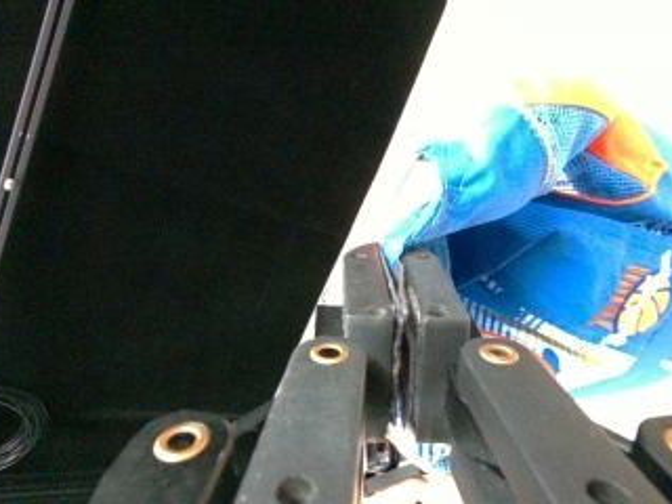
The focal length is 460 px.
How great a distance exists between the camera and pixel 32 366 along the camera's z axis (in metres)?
1.182

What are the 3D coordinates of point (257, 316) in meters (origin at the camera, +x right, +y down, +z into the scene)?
(-0.236, 0.193, 1.381)

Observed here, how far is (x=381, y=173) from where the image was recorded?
1.993ft

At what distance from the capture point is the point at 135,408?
1358mm

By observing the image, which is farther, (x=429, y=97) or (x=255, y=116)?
(x=255, y=116)

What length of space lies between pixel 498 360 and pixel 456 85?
505 mm

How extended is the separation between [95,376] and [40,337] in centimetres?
18.9

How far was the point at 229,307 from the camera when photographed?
133.3 cm

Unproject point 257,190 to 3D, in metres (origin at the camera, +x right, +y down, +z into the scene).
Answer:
(-0.206, -0.163, 1.207)

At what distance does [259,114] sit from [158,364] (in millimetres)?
762

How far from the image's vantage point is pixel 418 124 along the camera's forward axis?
21.98 inches

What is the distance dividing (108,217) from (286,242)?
46.0cm

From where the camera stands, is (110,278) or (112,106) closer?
(112,106)

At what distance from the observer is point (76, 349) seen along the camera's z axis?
1209 millimetres

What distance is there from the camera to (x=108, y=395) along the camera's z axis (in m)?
1.306

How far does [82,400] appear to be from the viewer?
128.2 cm

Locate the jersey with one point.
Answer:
[595,261]

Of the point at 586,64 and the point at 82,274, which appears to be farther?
the point at 82,274
